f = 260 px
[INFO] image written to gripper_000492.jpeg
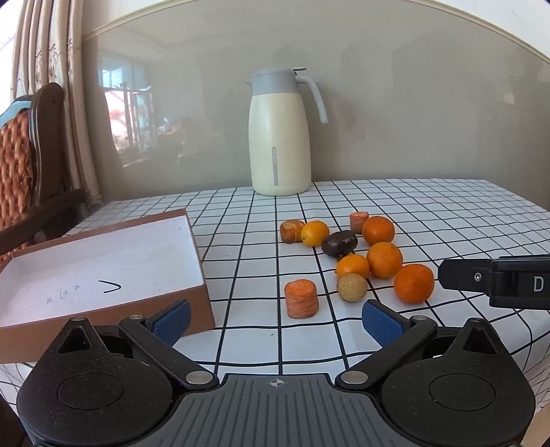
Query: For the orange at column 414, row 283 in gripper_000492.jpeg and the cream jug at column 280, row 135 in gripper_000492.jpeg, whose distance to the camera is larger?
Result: the cream jug
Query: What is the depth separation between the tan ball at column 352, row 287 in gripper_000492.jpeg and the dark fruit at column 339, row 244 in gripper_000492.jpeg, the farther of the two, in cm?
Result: 6.7cm
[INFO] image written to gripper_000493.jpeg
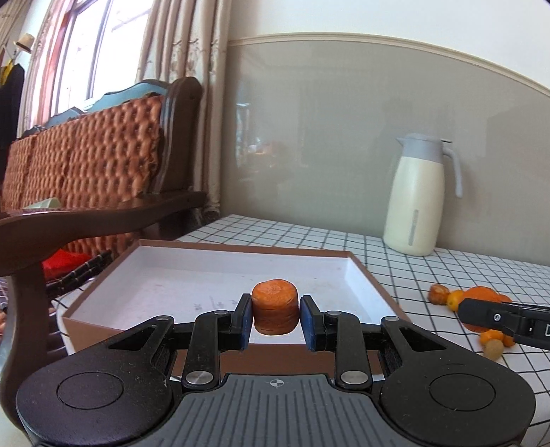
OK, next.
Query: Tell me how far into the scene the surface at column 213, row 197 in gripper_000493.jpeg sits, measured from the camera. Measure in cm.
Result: 77.0cm
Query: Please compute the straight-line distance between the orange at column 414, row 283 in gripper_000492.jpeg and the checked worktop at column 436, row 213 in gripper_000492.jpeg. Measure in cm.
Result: 27.8cm
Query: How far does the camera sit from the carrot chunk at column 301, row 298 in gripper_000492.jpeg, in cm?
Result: 21.1cm
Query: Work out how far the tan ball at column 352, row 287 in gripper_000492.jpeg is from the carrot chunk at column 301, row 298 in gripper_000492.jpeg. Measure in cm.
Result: 4.8cm
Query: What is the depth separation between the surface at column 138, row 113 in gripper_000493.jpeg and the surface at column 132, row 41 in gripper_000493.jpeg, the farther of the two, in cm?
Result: 34.0cm
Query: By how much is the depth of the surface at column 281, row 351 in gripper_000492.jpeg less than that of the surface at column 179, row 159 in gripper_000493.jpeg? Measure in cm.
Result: 48.8cm
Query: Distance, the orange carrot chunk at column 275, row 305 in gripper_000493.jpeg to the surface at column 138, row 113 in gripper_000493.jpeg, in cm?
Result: 72.5cm
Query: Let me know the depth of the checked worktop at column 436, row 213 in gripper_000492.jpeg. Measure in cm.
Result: 41.4cm
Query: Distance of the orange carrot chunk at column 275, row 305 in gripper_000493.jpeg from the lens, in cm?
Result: 13.5cm
